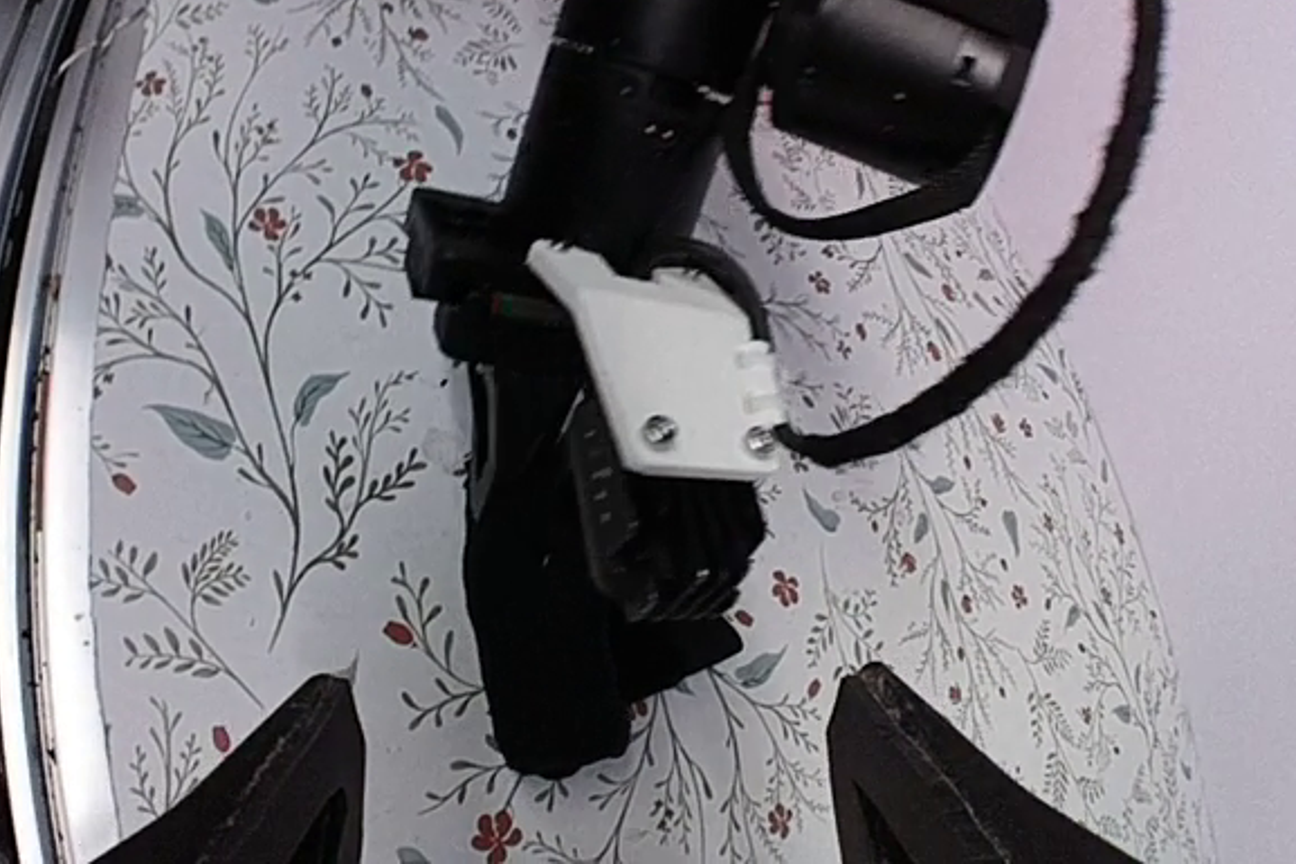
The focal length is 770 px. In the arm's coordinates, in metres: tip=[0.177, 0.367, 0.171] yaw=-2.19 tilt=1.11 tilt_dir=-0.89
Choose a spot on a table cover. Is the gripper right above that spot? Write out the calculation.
Table cover: pixel (281, 427)
Spot straight below the gripper: (360, 743)
Offset right in the picture ~ -0.038 m
Offset up in the picture ~ 0.104 m
Picture right, in the arm's axes = (cos(yaw), sin(yaw)) = (cos(-2.19), sin(-2.19)) = (-0.580, -0.814)
Picture up, in the arm's axes = (-sin(yaw), cos(yaw)) = (0.814, -0.580)
Move = offset right * picture right + offset up * picture up = -0.038 * (-0.580, -0.814) + 0.104 * (0.814, -0.580) = (0.107, -0.029) m
New position = tip + move = (0.177, 0.367) + (0.107, -0.029) = (0.284, 0.338) m
Distance to move = sqrt(0.107**2 + (-0.029)**2) = 0.111 m
Lined up (within 0.02 m)? 0.111 >= 0.02, so no
